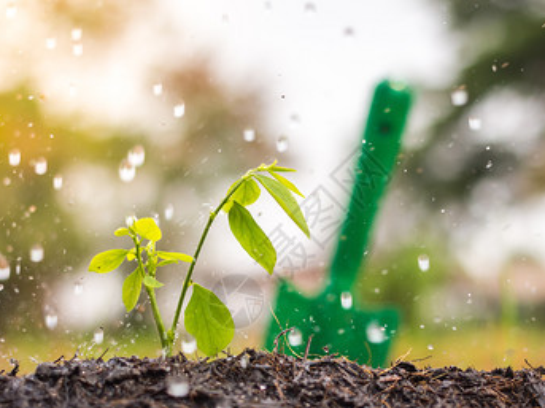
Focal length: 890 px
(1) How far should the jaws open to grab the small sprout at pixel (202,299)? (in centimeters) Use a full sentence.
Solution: The true width of the small sprout at pixel (202,299) is 9.8 cm.
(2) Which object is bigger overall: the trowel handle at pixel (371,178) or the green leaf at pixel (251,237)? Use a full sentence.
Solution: When sizing up the trowel handle at pixel (371,178) and the green leaf at pixel (251,237), the larger one is the trowel handle.
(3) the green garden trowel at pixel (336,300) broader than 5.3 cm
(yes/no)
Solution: yes
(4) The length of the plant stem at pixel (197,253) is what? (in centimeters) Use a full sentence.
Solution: Based on the photo, the length of the plant stem at pixel (197,253) is estimated at 9.1 cm.
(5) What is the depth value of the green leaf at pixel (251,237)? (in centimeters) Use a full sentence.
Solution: The green leaf at pixel (251,237) lies at roughly 41.8 cm from the camera.
